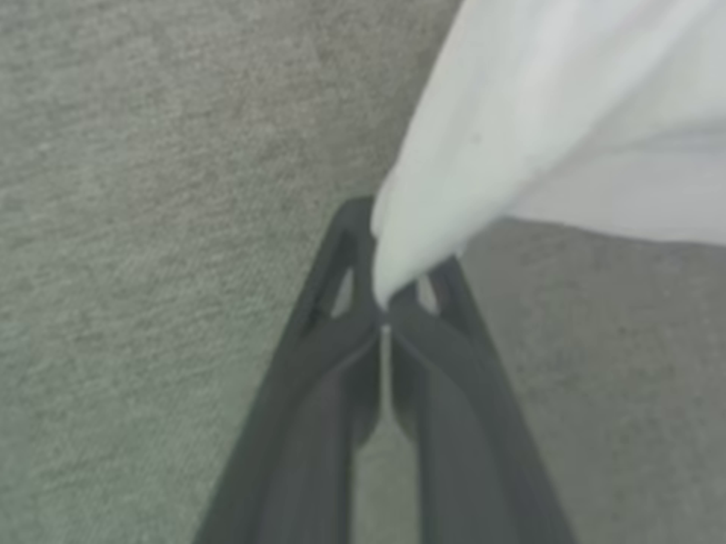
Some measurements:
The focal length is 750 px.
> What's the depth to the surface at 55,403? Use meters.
approx. 0.123 m
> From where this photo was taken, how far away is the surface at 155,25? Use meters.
approx. 0.114 m
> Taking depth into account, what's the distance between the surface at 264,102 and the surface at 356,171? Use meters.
approx. 0.018 m
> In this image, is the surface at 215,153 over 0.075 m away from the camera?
yes
